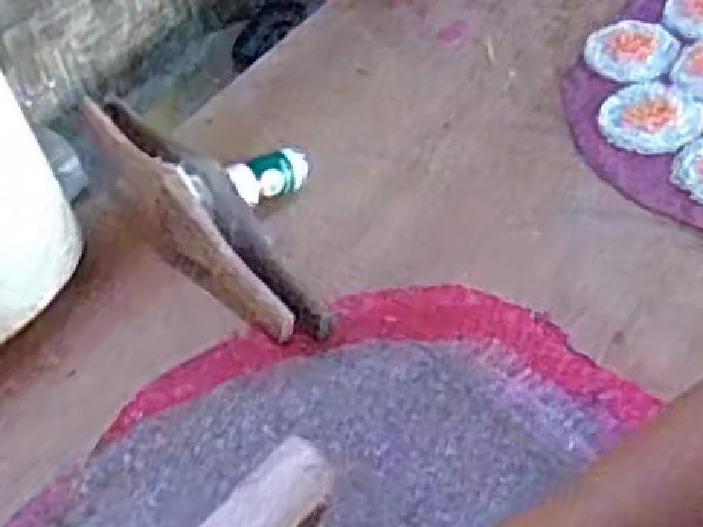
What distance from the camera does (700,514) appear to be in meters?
0.433

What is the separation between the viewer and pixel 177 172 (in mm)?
752

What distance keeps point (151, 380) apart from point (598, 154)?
14.82 inches

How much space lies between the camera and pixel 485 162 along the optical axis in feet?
2.700

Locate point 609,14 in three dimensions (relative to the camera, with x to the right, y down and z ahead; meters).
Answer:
(0.243, -0.234, 0.928)

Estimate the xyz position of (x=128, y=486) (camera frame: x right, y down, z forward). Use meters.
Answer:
(-0.126, 0.127, 0.629)

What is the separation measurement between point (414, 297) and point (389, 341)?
0.044 metres

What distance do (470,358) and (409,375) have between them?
4.0cm

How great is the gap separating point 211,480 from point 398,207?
0.887 ft

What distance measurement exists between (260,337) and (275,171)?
14.7 centimetres

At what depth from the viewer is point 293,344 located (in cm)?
69.4

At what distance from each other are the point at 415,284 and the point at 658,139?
23.6 cm

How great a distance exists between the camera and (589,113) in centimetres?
83.1

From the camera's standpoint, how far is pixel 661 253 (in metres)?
0.718

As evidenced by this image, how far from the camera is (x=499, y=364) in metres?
0.656

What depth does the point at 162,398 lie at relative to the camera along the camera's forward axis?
680 mm

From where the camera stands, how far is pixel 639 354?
662 millimetres

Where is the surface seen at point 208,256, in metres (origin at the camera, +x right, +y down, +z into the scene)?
(-0.097, -0.007, 0.730)
